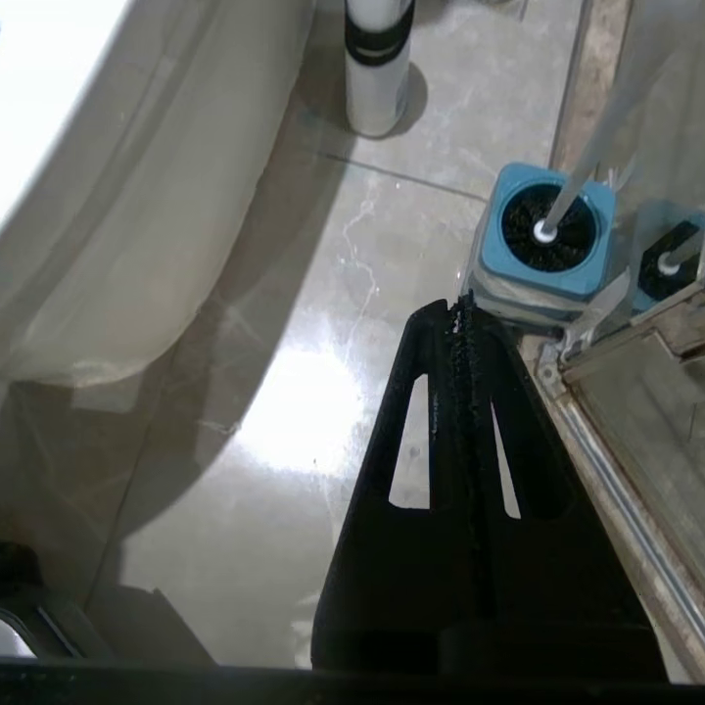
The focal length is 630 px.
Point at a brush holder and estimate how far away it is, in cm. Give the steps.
Location: (534, 280)
Edge pixels: (476, 230), (607, 267)
Apparent span = √((607 - 476)² + (267 - 230)²) = 136 px
Physical span ≈ 10.9 cm
Distance = focal length × physical span / apparent span = 630 × 10.9 / 136 = 50.5 cm
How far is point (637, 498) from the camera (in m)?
0.60
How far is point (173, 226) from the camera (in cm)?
56.5
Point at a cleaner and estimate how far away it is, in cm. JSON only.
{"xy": [377, 47], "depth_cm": 57.2}
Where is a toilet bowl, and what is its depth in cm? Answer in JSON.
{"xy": [17, 145], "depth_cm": 26.5}
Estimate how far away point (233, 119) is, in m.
0.61
